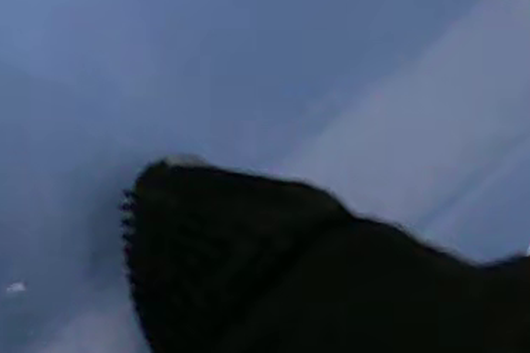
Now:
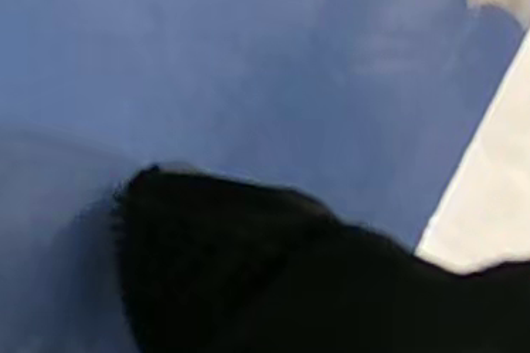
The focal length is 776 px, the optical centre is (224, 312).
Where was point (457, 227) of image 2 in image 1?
out of view
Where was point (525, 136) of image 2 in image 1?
out of view
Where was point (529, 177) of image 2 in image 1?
out of view
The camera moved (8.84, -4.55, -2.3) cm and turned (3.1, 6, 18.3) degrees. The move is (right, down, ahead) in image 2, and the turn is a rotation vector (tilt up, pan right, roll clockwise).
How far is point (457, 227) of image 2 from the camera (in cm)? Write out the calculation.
Same point in image 1: out of view, so can't triangulate
Depth by eye ≈ 51.1 cm
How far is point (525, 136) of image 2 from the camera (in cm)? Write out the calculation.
Same point in image 1: out of view, so can't triangulate
Depth by eye ≈ 53.7 cm
